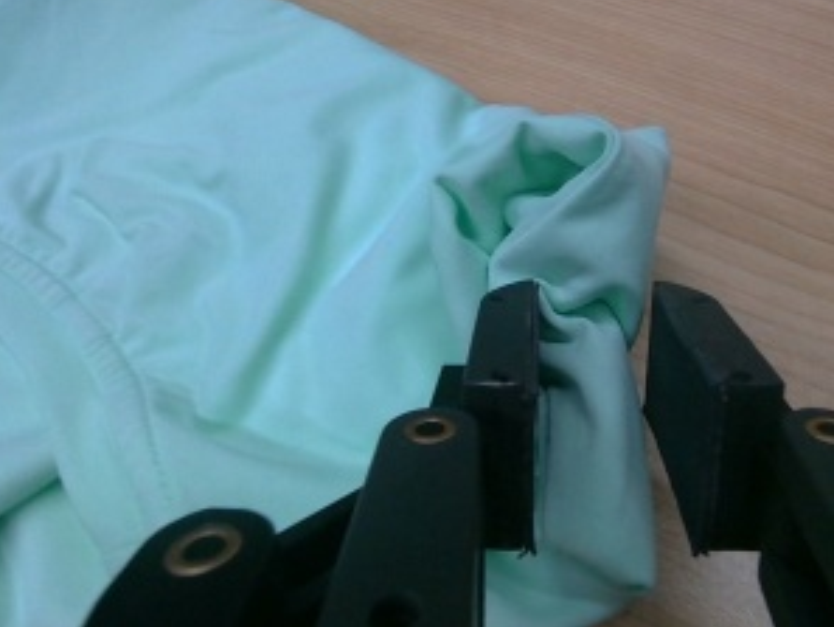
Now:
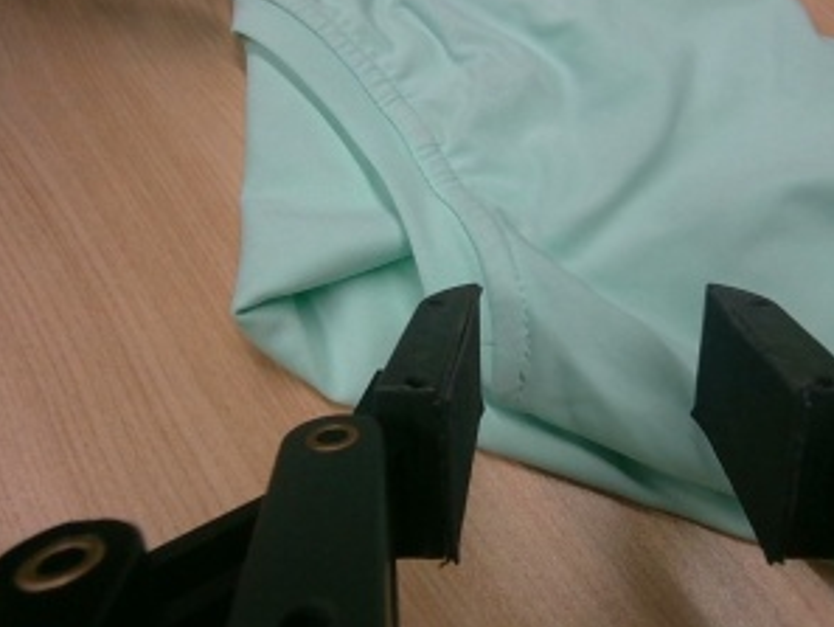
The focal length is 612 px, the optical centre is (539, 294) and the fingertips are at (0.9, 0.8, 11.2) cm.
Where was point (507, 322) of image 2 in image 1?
[149, 513]
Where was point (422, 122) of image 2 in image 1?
[92, 315]
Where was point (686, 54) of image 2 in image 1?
[337, 158]
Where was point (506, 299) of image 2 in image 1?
[145, 490]
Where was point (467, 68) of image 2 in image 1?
[135, 244]
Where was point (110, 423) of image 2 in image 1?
out of view
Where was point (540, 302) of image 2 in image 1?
[179, 480]
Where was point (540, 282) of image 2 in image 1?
[179, 460]
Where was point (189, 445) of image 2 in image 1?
out of view
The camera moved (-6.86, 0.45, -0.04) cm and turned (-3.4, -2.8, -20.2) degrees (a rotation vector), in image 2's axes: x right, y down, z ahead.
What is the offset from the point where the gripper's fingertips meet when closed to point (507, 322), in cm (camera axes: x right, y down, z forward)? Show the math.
Same point in image 1: (149, 513)
Lens distortion: small
Without the rotation = (149, 513) rotated by (3.4, 2.8, 20.2) degrees = (151, 332)
Disparity in x = 151 − 507 = -356 px
Pixels from centre = 151 − 539 = -388 px
Depth = (focal length × move right − pixels from centre × move ahead) / disparity = (612 × (-6.86) − (-388) × (-0.04)) / (-356) = (-4198.32 − 15.52) / (-356) = -4213.84 / (-356) = 11.8 cm
Right of the camera = (x − centre x) × depth / focal length = (507 − 539) × 11.8 / 612 = -0.6 cm
Down from the camera = (y − centre y) × depth / focal length = (322 − 294) × 11.8 / 612 = 0.5 cm
From the fingertips = (right, down, depth) − fingertips = (-0.6, 0.5, 11.8) − (0.9, 0.8, 11.2) = (-1.5, -0.3, 0.6) cm
Is that point where the fingertips would close? maybe
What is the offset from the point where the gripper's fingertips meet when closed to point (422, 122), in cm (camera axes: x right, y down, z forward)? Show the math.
Same point in image 1: (92, 315)
Lens distortion: small
Without the rotation = (92, 315) rotated by (3.4, 2.8, 20.2) degrees = (159, 133)
Disparity in x = 159 − 422 = -263 px
Pixels from centre = 159 − 539 = -380 px
Depth = (focal length × move right − pixels from centre × move ahead) / disparity = (612 × (-6.86) − (-380) × (-0.04)) / (-263) = (-4198.32 − 15.2) / (-263) = -4213.52 / (-263) = 16.0 cm
Right of the camera = (x − centre x) × depth / focal length = (422 − 539) × 16.0 / 612 = -3.1 cm
Down from the camera = (y − centre y) × depth / focal length = (122 − 294) × 16.0 / 612 = -4.5 cm
From the fingertips = (right, down, depth) − fingertips = (-3.1, -4.5, 16.0) − (0.9, 0.8, 11.2) = (-4.0, -5.3, 4.8) cm
Is that point where the fingertips would close? no
